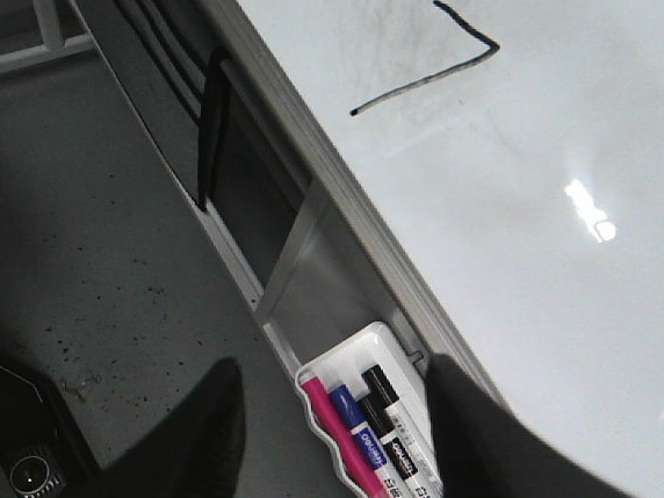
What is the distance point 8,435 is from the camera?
0.81 m

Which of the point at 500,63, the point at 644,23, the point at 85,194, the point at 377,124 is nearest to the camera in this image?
the point at 644,23

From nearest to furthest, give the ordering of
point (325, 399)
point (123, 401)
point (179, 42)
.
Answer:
point (325, 399) → point (179, 42) → point (123, 401)

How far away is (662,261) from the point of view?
24.4cm

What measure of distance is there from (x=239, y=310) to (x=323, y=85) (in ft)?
2.81

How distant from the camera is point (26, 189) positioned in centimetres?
114.4

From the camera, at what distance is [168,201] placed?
3.917 ft

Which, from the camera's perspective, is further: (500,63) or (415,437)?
(415,437)

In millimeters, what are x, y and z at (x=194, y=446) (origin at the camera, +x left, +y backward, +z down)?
(19, -80, 28)

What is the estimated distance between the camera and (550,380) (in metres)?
0.27

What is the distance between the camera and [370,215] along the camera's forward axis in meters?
0.31

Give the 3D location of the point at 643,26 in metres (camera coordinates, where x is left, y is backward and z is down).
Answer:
(-0.132, -0.240, -0.094)

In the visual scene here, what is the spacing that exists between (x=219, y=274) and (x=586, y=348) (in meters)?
0.95

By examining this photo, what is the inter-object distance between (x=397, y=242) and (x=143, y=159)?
1.03 metres

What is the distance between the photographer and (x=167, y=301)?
110.6 centimetres

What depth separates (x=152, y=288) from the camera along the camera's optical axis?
43.73 inches

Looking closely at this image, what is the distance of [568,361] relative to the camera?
0.874 feet

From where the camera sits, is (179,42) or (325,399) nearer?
(325,399)

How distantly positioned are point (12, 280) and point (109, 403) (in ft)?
0.97

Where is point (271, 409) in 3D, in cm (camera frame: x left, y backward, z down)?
(11.4, -106.9, 29.9)

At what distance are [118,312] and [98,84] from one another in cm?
53.3

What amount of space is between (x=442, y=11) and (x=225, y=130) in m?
0.33
